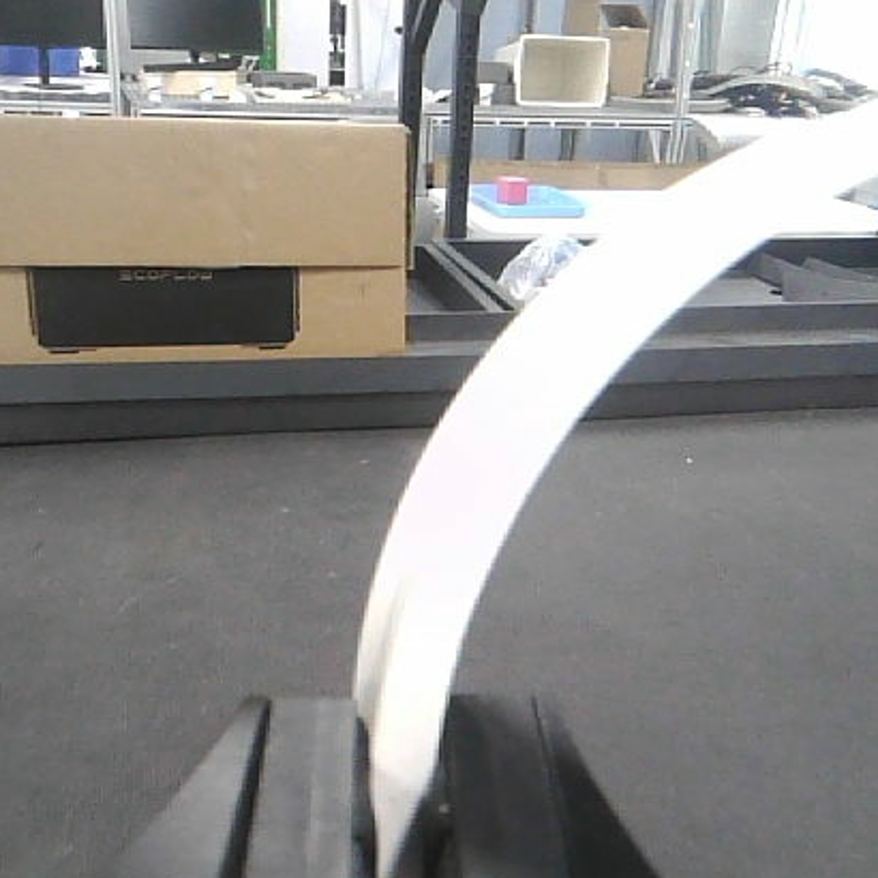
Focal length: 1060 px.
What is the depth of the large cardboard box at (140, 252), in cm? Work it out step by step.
Physical size ≈ 20.8 cm
Opposite edges: (139, 121), (142, 361)
Size in the image = √((142 − 139)² + (361 − 121)²) = 240 px
Depth = focal length × physical size / size in the image = 1060 × 20.8 / 240 = 91.9 cm
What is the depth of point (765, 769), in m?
0.575
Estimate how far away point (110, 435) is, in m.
0.973
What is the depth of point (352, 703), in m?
0.103
